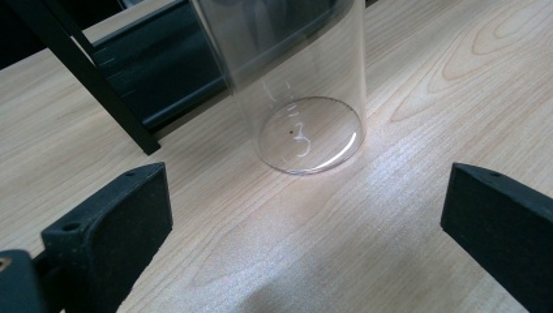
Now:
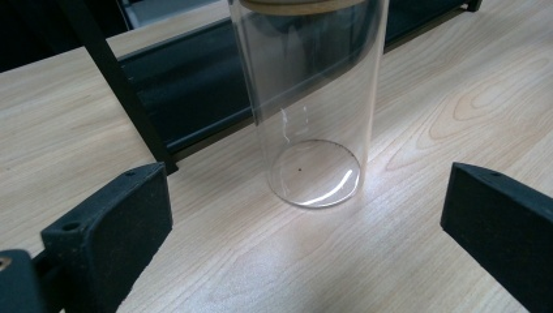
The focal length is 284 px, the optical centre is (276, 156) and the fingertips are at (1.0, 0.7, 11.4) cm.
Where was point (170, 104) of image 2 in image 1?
[150, 80]
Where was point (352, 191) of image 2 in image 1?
[352, 149]
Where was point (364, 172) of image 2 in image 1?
[365, 127]
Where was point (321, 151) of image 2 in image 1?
[315, 110]
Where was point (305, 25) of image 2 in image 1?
out of view
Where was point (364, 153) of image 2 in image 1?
[361, 109]
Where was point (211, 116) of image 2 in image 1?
[193, 86]
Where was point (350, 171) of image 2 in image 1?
[348, 128]
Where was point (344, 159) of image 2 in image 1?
[342, 115]
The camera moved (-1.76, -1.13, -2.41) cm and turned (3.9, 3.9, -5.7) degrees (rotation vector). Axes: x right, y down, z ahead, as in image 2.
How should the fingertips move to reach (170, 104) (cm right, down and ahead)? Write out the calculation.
In image 1: (150, 80)
Lens distortion: small
Corrected for the turn = (150, 80) rotated by (-3.9, -3.9, 5.7) degrees = (136, 85)
Disparity in x = 136 - 170 = -34 px
Pixels from centre = 136 - 276 = -140 px
Depth = (focal length × move right - pixels from centre × move ahead) / disparity = (284 × (-1.76) - (-140) × (-2.41)) / (-34) = (-499.84 - 337.4) / (-34) = -837.24 / (-34) = 24.6 cm
Right of the camera = (x - centre x) × depth / focal length = (170 - 276) × 24.6 / 284 = -9.2 cm
Down from the camera = (y - centre y) × depth / focal length = (104 - 156) × 24.6 / 284 = -4.5 cm
From the fingertips = (right, down, depth) - fingertips = (-9.2, -4.5, 24.6) - (1.0, 0.7, 11.4) = (-10.2, -5.2, 13.2) cm
Between the fingers? no
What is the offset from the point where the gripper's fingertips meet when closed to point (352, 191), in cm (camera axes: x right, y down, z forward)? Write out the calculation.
In image 1: (352, 149)
Lens distortion: small
Corrected for the turn = (352, 149) rotated by (-3.9, -3.9, 5.7) degrees = (331, 175)
Disparity in x = 331 - 352 = -21 px
Pixels from centre = 331 - 276 = 55 px
Depth = (focal length × move right - pixels from centre × move ahead) / disparity = (284 × (-1.76) - 55 × (-2.41)) / (-21) = (-499.84 - (-132.55)) / (-21) = -367.29 / (-21) = 17.5 cm
Right of the camera = (x - centre x) × depth / focal length = (352 - 276) × 17.5 / 284 = 4.7 cm
Down from the camera = (y - centre y) × depth / focal length = (191 - 156) × 17.5 / 284 = 2.2 cm
From the fingertips = (right, down, depth) - fingertips = (4.7, 2.2, 17.5) - (1.0, 0.7, 11.4) = (3.7, 1.5, 6.1) cm
Between the fingers? no
